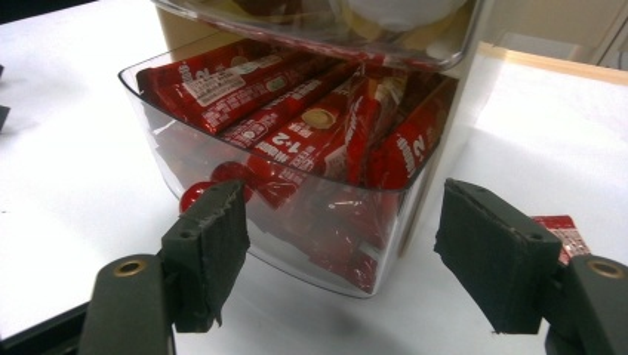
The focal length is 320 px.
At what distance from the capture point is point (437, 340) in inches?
5.19

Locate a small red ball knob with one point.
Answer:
(194, 194)

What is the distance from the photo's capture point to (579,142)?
0.229 metres

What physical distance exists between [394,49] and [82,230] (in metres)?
0.182

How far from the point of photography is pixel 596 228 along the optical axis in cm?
17.4

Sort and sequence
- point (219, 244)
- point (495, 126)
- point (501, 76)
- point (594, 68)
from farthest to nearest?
1. point (594, 68)
2. point (501, 76)
3. point (495, 126)
4. point (219, 244)

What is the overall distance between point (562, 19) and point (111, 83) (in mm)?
1541

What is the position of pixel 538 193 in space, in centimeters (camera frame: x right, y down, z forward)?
(13.5, 0.9, 19.2)

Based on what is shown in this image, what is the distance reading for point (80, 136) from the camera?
23.3 centimetres

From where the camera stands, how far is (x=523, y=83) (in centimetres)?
29.3

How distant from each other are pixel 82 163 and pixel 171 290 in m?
0.196

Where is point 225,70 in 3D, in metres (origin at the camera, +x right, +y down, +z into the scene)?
(-0.040, -0.049, 0.147)

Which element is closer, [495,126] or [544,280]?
[544,280]

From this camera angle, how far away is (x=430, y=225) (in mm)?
175

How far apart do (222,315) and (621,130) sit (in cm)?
30.3

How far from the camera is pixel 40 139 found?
23.0 centimetres

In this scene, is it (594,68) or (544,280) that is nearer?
(544,280)

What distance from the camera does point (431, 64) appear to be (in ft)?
0.260
